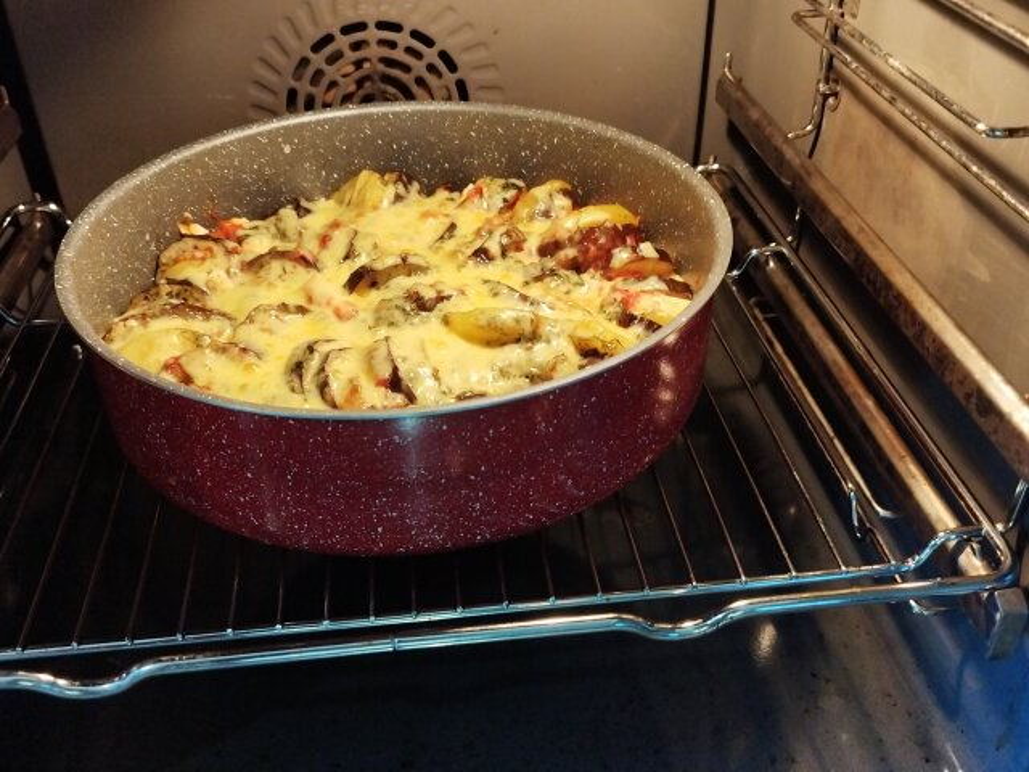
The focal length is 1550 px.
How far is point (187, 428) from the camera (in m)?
0.60
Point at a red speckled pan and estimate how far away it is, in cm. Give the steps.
Pixel: (394, 446)
Opposite edges: (95, 354), (708, 325)
Apparent size = sqrt((708 - 95)**2 + (354 - 325)**2) = 614 px
Actual size ~ 24.6 cm
Depth = focal length * actual size / apparent size = 1550 * 24.6 / 614 = 62.1 cm
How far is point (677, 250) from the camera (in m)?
0.74
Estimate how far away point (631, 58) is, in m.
0.84
